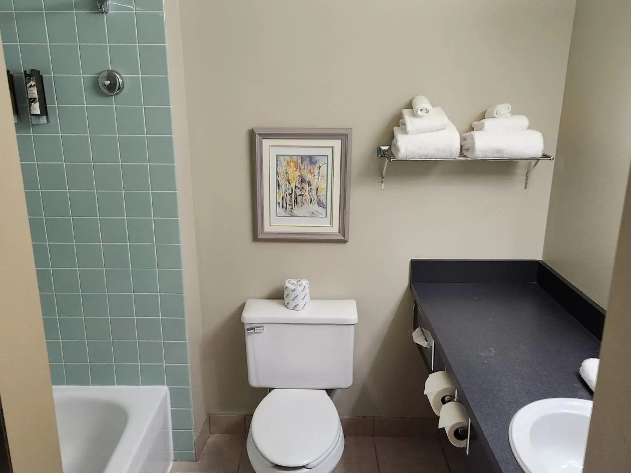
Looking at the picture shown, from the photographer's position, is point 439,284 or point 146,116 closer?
point 146,116

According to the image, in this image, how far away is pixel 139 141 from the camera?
1.88 m

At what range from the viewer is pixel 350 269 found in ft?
7.29

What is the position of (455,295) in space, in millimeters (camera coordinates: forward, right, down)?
(2112, 594, 251)

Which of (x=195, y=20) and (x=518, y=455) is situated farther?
(x=195, y=20)

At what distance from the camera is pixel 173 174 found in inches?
75.3

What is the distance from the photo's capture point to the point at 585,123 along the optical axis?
1863 millimetres

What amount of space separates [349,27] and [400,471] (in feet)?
6.34

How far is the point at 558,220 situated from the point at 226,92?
1.47 metres

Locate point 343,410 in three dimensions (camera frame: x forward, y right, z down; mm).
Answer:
(2436, 138, 860)

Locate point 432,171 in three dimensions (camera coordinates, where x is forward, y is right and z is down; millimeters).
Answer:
(2092, 494, -277)

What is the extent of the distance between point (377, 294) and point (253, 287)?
1.87 feet

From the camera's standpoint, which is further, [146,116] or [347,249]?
[347,249]

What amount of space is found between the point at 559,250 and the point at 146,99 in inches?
69.3

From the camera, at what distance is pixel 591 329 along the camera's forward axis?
1796 mm

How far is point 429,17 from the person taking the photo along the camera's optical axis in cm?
193

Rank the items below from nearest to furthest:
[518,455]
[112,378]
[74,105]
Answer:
[518,455]
[74,105]
[112,378]

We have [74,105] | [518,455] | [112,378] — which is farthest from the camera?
[112,378]

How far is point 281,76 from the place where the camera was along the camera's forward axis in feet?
6.54

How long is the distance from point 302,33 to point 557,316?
4.89ft

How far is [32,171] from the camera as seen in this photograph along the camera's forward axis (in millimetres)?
1902

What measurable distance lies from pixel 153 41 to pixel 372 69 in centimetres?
85

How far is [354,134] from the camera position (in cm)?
206
